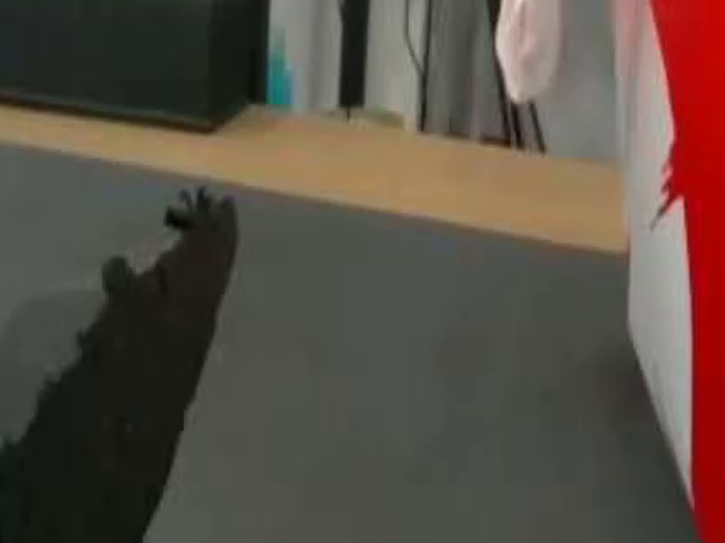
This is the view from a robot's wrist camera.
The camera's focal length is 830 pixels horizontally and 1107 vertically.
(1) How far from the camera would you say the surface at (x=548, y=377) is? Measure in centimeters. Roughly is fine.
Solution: It's 42 centimeters away.
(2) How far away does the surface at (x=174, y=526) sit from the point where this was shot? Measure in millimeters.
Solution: It's 313 millimeters away.
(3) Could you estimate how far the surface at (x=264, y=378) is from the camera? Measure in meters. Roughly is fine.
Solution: The camera is 0.40 meters from the surface at (x=264, y=378).
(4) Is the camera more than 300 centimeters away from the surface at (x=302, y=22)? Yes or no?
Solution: no
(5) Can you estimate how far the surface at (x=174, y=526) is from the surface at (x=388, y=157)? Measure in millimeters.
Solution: My estimate is 463 millimeters.
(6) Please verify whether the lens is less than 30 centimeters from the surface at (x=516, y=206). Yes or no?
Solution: no
